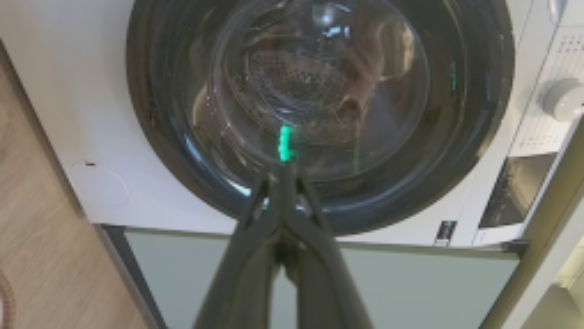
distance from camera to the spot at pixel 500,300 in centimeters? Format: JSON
{"value_cm": 77.0}
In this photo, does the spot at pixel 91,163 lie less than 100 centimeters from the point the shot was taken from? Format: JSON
{"value": true}
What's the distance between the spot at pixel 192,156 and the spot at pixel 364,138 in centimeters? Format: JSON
{"value_cm": 26.1}
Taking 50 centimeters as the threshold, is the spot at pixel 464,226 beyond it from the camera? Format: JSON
{"value": true}
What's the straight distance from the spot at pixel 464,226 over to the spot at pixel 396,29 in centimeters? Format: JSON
{"value_cm": 37.5}
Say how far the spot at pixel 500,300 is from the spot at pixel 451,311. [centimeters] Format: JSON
{"value_cm": 10.5}
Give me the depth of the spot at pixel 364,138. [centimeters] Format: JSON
{"value_cm": 54.7}
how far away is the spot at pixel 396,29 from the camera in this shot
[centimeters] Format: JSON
{"value_cm": 43.1}
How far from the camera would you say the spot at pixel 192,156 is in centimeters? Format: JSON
{"value_cm": 54.5}
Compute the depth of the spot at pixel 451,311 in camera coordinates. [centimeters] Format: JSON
{"value_cm": 82.4}
